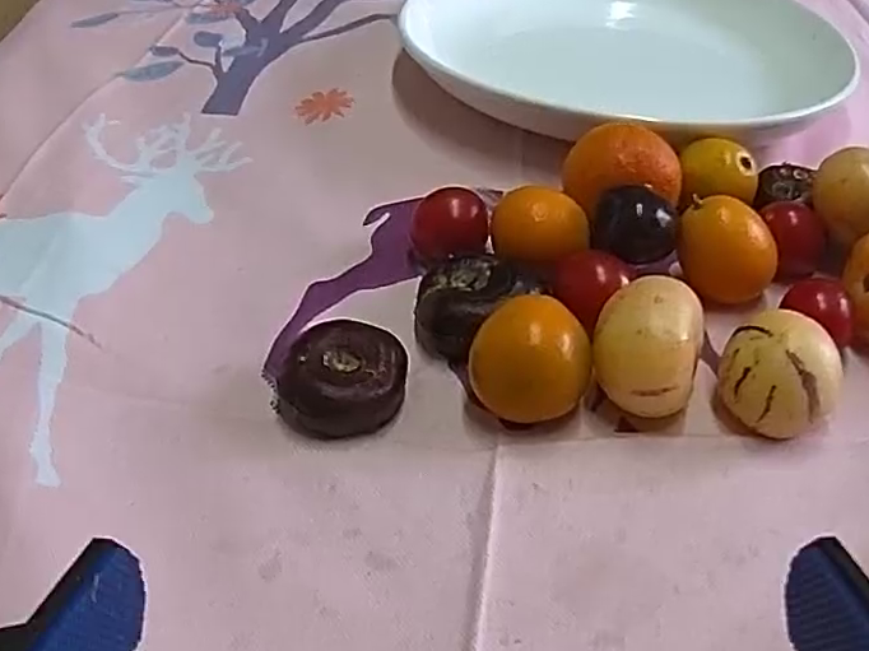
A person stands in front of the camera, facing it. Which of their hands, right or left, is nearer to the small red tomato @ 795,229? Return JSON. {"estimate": "left"}
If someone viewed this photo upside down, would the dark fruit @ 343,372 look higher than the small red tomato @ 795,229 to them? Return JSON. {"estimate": "yes"}
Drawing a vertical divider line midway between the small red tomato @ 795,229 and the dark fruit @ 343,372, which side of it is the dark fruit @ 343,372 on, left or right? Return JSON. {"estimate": "left"}
